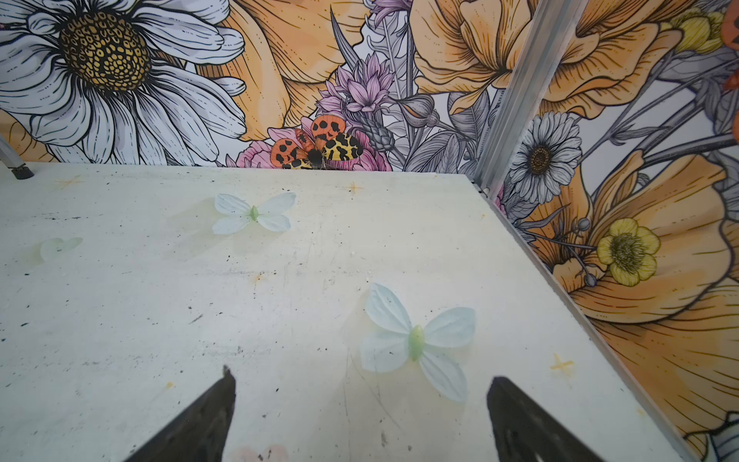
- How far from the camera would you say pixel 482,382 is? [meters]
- Roughly 0.203m.
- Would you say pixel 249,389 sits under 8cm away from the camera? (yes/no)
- No.
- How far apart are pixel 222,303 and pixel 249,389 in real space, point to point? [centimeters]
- Roughly 8.0cm.
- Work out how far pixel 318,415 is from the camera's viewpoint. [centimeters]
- Roughly 17.8cm.
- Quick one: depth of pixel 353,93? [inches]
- Roughly 15.2in.
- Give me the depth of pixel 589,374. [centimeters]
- Roughly 21.6cm.
